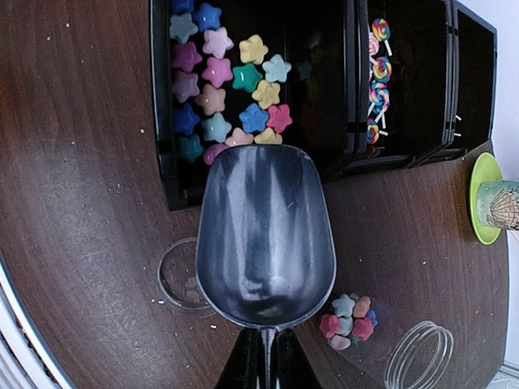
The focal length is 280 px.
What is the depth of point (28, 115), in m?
0.17
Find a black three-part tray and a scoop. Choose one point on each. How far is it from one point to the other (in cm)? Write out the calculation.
Black three-part tray: pixel (443, 46), depth: about 18.3 cm
Scoop: pixel (268, 267), depth: about 11.8 cm
Gap across the image: about 22.5 cm
Depth gap = 18.3 - 11.8 = 6.5 cm
Straight-line distance = sqrt(gap across the image^2 + depth gap^2) = sqrt(22.5^2 + 6.5^2) = 23.4 cm
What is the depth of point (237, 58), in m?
0.19
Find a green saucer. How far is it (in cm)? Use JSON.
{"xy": [487, 170], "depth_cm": 36.1}
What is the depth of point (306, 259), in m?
0.12
